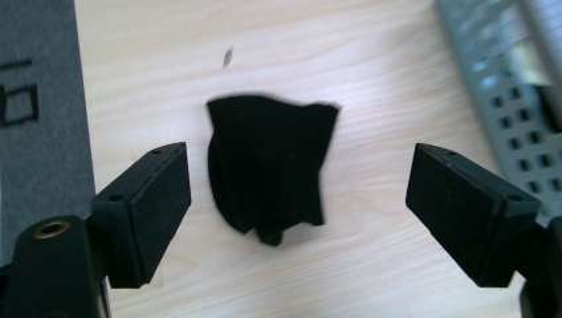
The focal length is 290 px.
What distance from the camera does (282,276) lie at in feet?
0.632

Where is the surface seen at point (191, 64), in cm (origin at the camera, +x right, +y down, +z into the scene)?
(-6.9, -7.4, 22.3)

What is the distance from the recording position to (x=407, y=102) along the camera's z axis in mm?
220

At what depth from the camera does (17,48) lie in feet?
2.959

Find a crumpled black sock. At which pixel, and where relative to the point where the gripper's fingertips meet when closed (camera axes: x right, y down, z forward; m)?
(265,164), offset (-0.021, 0.002, 0.093)

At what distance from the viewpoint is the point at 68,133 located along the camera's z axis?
848mm

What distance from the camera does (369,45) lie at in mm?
229

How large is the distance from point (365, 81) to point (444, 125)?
0.068 metres

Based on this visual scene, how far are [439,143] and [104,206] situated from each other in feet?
0.717

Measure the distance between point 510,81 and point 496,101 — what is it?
21 millimetres

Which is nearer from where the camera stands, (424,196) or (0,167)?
(424,196)

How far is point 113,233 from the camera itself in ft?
0.220

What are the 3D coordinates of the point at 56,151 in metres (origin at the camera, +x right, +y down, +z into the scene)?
(-0.658, -0.022, 0.835)

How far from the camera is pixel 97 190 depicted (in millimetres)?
201

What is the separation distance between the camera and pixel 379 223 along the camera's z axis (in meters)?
0.201

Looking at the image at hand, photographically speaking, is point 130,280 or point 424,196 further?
point 424,196

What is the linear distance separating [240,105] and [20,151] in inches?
37.79

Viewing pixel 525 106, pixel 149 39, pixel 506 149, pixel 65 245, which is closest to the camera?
pixel 65 245
